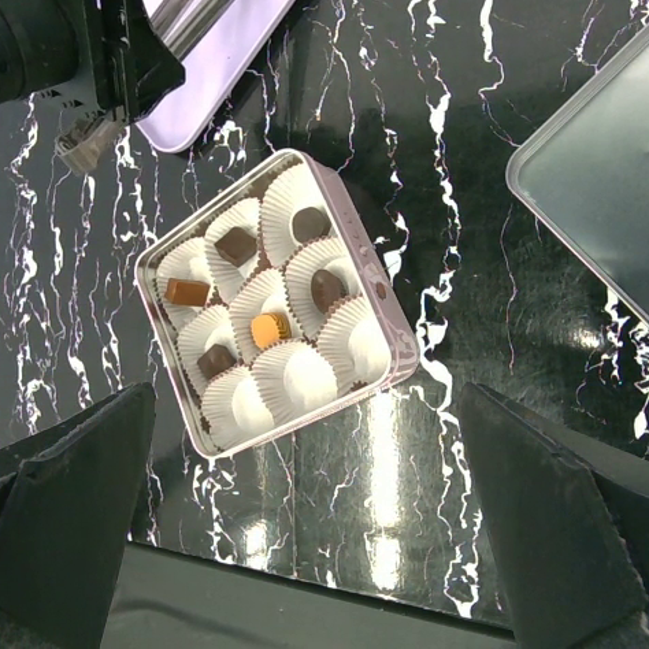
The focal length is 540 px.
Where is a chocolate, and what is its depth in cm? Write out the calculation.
Location: (237, 245)
Endpoints: (224, 234), (248, 258)
Apparent span = √((248 − 224)² + (258 − 234)²) = 34 px
Real span ≈ 2.9 cm
Depth = focal length × real span ÷ apparent span = 540 × 2.9 ÷ 34 = 46.1 cm
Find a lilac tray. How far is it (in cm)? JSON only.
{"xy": [218, 60], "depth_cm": 47.7}
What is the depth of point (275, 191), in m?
0.413
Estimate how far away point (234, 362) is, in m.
0.455
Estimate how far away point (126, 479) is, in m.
0.128
